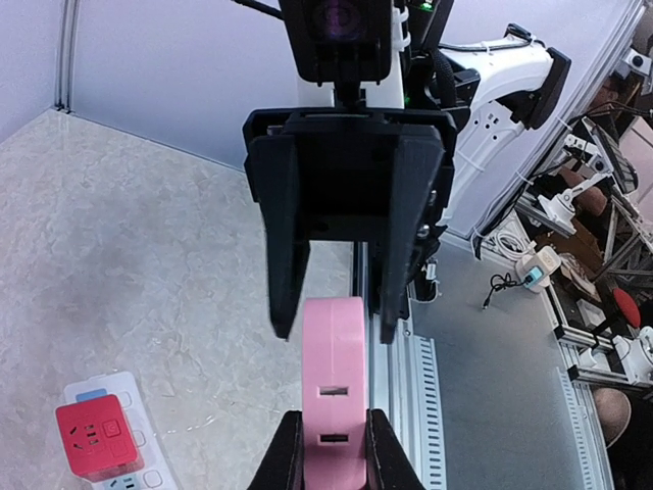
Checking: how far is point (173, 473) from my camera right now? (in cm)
28.9 centimetres.
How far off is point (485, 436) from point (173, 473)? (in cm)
42.8 centimetres.
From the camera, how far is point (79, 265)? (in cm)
39.9 centimetres.
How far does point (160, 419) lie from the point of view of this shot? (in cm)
32.3 centimetres.
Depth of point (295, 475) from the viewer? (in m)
0.063 metres.
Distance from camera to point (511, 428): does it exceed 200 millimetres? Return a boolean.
True
